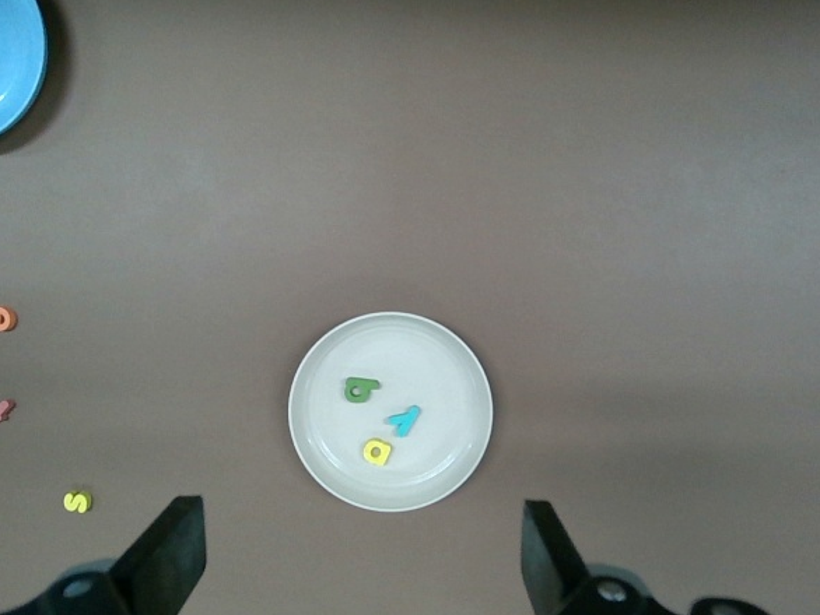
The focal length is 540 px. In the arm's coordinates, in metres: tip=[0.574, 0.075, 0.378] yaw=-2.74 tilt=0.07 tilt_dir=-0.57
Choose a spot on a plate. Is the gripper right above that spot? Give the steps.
Plate: pixel (392, 442)
Spot straight below the gripper: (404, 353)
Offset right in the picture ≈ -0.014 m
Offset up in the picture ≈ -0.091 m
Picture right, in the arm's axes = (cos(yaw), sin(yaw)) = (cos(-2.74), sin(-2.74)) = (-0.920, -0.391)
Picture up, in the arm's axes = (-sin(yaw), cos(yaw)) = (0.391, -0.920)
Move = offset right × picture right + offset up × picture up = -0.014 × (-0.920, -0.391) + (-0.091) × (0.391, -0.920) = (-0.023, 0.089) m
New position = tip + move = (0.574, 0.075) + (-0.023, 0.089) = (0.551, 0.164) m
Distance to move = √((-0.023)² + 0.089²) = 0.092 m
Lined up (within 0.02 m)? 0.092 ≥ 0.02, so no
